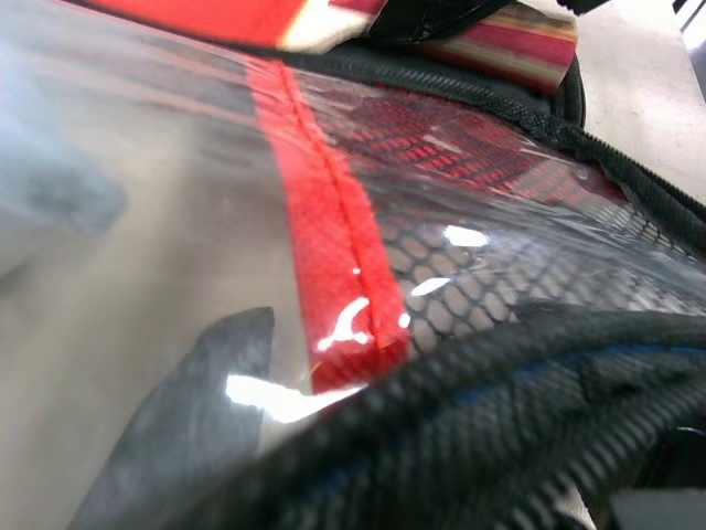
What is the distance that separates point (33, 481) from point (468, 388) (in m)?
0.110

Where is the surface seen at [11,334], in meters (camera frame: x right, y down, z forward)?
(-0.097, 0.019, 0.121)

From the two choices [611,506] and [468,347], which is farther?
[468,347]

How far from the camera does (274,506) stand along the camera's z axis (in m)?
0.086

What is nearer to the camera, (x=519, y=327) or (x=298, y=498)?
(x=298, y=498)

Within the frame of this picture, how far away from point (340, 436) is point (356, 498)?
0.043 feet

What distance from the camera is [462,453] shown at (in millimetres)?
96

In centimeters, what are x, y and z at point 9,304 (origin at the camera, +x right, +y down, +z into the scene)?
(-10.0, 1.1, 12.5)

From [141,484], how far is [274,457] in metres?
0.036

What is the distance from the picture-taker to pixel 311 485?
88mm

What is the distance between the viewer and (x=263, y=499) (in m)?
0.087

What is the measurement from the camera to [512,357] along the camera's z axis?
11.3 centimetres

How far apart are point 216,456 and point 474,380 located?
0.067 m

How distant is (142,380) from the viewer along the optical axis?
12.0cm

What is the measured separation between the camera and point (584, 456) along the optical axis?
99 millimetres

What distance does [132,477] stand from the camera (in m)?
0.104

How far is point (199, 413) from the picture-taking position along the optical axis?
114 mm

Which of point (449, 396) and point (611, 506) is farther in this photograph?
point (449, 396)

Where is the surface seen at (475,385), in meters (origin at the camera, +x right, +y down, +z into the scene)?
(0.031, 0.030, 0.108)

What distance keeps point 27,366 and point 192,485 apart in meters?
0.060
